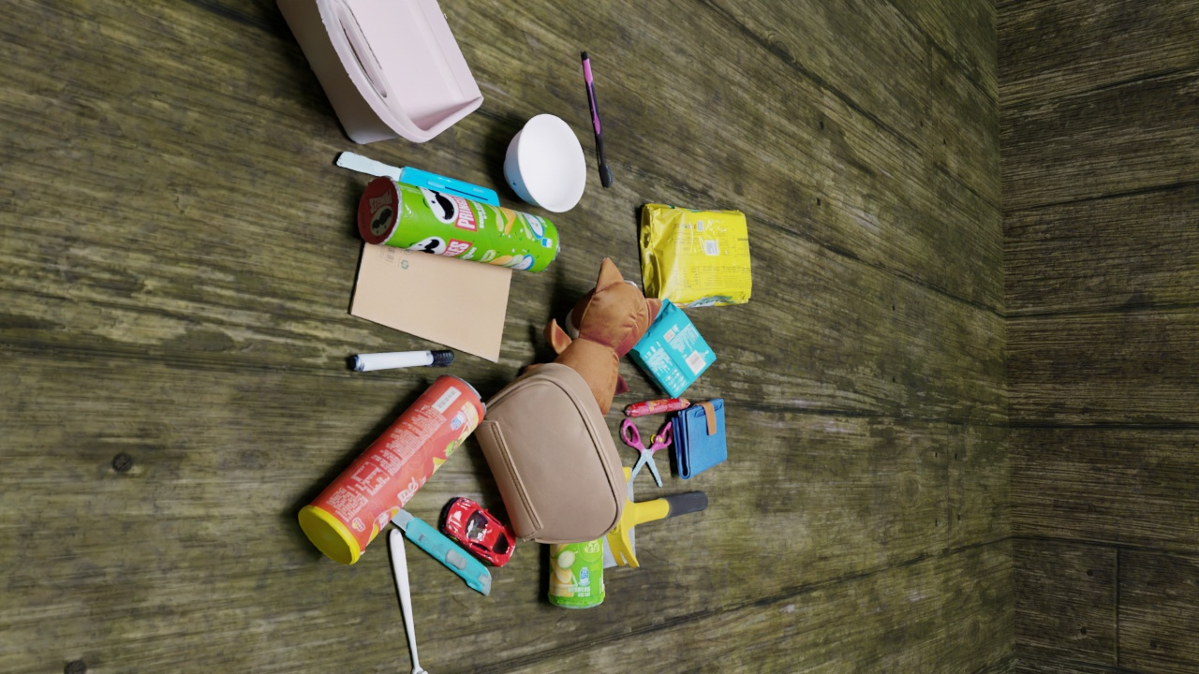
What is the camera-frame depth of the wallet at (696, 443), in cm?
132.0
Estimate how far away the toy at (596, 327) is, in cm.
109.0
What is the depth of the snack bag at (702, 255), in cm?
132.2
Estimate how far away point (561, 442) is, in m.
0.94
